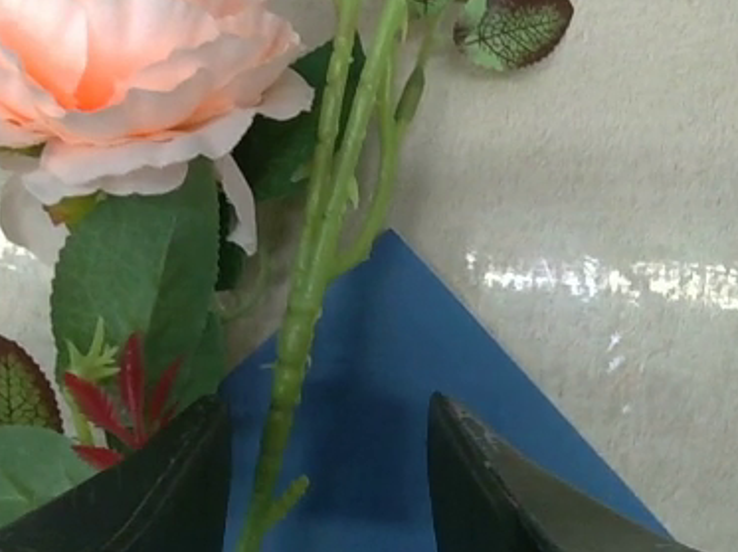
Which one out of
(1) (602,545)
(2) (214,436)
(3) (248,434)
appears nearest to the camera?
(1) (602,545)

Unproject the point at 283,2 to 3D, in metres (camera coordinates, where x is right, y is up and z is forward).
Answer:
(-0.019, 0.061, 0.178)

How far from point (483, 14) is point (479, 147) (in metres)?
0.03

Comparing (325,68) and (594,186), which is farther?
(594,186)

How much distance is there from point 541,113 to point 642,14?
30 mm

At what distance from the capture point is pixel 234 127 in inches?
5.17

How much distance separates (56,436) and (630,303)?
0.12 m

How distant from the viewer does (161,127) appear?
0.12 m

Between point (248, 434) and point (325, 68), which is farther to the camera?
point (248, 434)

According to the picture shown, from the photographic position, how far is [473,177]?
0.578ft

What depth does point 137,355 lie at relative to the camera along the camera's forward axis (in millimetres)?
136

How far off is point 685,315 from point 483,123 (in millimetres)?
62

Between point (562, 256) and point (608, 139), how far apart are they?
0.090 ft

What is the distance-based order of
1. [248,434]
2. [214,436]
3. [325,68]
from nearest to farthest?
1. [214,436]
2. [325,68]
3. [248,434]

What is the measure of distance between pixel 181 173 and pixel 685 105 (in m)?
0.11

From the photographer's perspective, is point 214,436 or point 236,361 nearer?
point 214,436

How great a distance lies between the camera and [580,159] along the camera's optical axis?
0.17 meters

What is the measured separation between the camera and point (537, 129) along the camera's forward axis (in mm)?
176

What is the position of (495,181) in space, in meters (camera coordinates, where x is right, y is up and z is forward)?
(0.028, 0.021, 0.176)

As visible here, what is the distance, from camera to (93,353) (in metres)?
0.13

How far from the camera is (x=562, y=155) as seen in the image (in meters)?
0.18

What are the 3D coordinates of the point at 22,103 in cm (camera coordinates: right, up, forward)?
(-5.2, 2.6, 11.6)

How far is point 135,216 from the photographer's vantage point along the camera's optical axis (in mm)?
136
